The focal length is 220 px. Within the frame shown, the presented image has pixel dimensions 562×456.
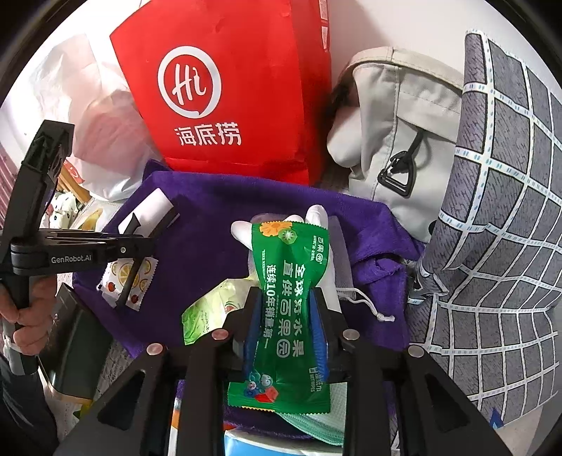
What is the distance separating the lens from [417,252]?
169 mm

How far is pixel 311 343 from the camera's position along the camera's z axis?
0.343ft

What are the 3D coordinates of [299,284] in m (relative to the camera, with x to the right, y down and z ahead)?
(0.007, 0.026, 0.121)

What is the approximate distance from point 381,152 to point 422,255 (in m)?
0.096

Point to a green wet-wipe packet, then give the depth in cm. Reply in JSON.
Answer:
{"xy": [292, 291], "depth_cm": 11.7}

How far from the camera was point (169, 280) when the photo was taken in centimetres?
20.0

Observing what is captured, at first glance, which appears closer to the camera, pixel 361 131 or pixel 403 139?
pixel 403 139

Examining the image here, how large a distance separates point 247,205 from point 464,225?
212mm

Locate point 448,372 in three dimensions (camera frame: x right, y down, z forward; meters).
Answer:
(0.126, 0.104, 0.107)

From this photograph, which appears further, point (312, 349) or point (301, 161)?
point (301, 161)

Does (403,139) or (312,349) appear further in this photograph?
(403,139)

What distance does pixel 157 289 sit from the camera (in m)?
0.195

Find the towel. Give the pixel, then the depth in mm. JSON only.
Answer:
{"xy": [218, 225], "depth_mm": 237}

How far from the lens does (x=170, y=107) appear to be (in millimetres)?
184

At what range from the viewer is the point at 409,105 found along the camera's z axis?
0.122 meters

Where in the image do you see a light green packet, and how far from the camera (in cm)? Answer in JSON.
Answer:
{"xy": [207, 309], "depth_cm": 13.6}

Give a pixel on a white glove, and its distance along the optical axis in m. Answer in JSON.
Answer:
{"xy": [316, 214], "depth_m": 0.162}

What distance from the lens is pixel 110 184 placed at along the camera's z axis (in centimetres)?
25.8

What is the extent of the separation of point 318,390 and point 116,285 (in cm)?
22.4

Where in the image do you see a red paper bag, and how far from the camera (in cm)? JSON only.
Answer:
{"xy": [225, 88], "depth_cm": 15.3}

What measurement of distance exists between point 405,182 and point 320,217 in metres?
0.084

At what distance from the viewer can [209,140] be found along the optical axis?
0.692 ft

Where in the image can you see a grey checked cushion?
(499,210)
